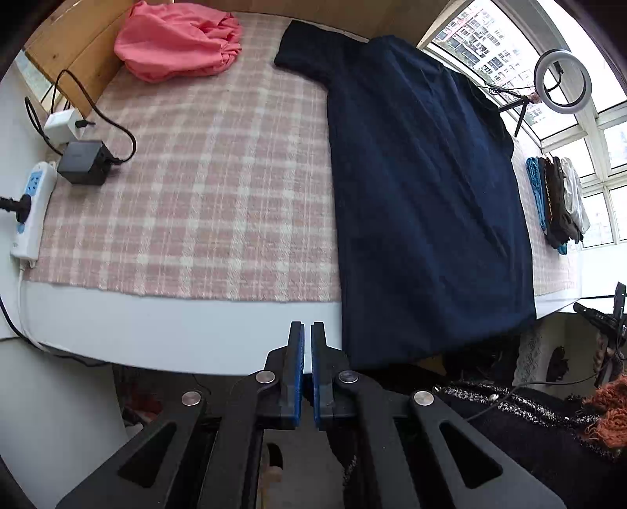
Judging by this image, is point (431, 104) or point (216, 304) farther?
point (431, 104)

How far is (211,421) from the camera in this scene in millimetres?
61

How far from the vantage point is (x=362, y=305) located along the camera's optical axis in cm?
32.7

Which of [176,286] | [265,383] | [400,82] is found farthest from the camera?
[400,82]

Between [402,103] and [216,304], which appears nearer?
[216,304]

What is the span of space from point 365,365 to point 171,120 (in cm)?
47.1

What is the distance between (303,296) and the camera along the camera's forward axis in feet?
1.014

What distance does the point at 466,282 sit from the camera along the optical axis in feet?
1.321

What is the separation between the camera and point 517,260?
0.480 metres

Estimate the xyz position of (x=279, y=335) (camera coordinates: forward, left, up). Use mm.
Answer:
(295, 39, -92)

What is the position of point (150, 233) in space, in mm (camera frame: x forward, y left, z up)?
(261, 207, 38)

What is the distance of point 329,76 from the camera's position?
1.153 ft

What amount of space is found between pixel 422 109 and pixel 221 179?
45.0 cm

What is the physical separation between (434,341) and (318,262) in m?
0.250

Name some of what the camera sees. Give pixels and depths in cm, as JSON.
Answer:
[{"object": "dark navy garment", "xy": [423, 188], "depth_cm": 38.6}, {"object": "pink checked cloth", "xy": [204, 188], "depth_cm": 28.6}]

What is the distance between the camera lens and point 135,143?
0.254 m

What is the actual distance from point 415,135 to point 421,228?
0.642 ft

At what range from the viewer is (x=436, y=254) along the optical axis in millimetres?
381
